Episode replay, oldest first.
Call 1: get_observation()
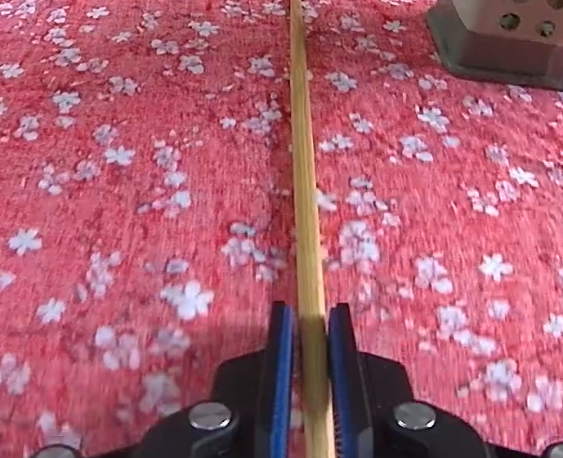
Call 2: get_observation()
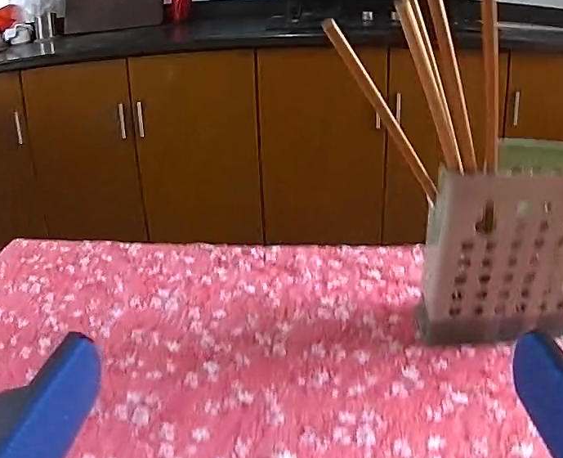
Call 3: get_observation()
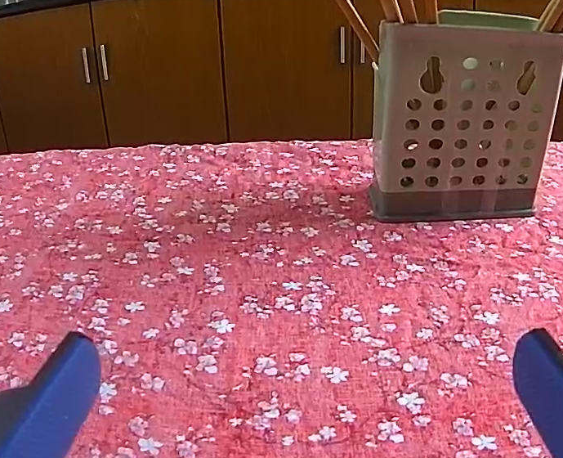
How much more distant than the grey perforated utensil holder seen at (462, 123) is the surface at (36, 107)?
Roughly 111.1 centimetres.
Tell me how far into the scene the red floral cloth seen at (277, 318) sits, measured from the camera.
Roughly 27.8 centimetres.
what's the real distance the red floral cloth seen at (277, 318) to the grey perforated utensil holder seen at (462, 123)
Roughly 18.1 centimetres.
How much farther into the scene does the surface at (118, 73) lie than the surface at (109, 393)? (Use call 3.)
Roughly 116.9 centimetres.
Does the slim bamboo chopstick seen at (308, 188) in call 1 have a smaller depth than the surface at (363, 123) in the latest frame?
Yes.
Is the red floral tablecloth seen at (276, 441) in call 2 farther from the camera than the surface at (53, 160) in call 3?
No.
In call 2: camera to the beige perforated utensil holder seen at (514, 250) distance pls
Roughly 32.9 centimetres.
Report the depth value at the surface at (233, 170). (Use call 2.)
Roughly 152.5 centimetres.
